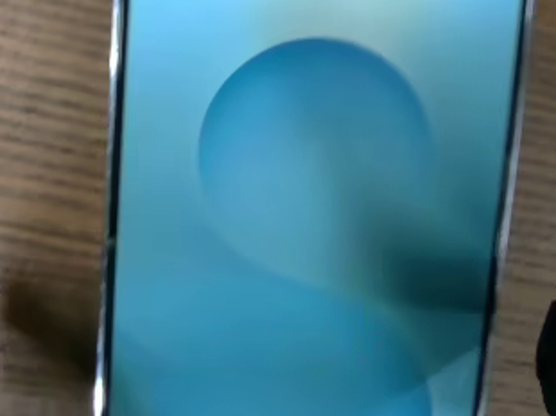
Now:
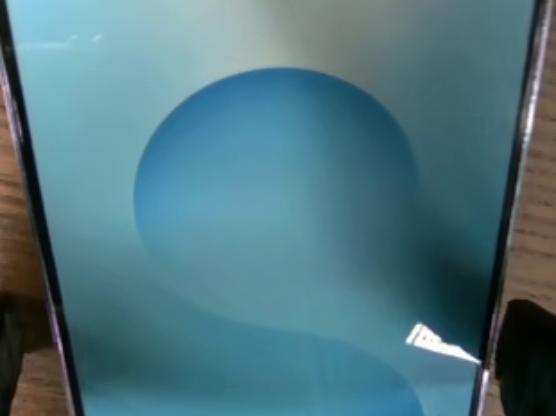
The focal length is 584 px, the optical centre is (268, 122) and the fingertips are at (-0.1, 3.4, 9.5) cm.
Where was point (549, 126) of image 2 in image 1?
[536, 169]
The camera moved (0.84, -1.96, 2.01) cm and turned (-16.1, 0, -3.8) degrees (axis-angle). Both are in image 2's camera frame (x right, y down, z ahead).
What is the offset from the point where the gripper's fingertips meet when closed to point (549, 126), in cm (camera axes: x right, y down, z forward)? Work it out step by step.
Same point in image 1: (536, 169)
Lens distortion: small
With the camera's turn undone = (536, 169) rotated by (16.1, 0, 3.8) degrees = (541, 21)
Disparity in y = 21 - 126 = -105 px
Pixels from centre = 21 - 122 = -101 px
Depth = (focal length × move down - pixels from centre × move ahead) / disparity = (584 × (-1.96) - (-101) × 2.01) / (-105) = (-1144.64 - (-203.01)) / (-105) = -941.63 / (-105) = 9.0 cm
Right of the camera = (x - centre x) × depth / focal length = (549 - 268) × 9.0 / 584 = 4.3 cm
Down from the camera = (y - centre y) × depth / focal length = (126 - 122) × 9.0 / 584 = 0.1 cm
From the fingertips = (right, down, depth) - fingertips = (4.3, 0.1, 9.0) - (-0.1, 3.4, 9.5) = (4.4, -3.3, -0.5) cm
Between the fingers? no
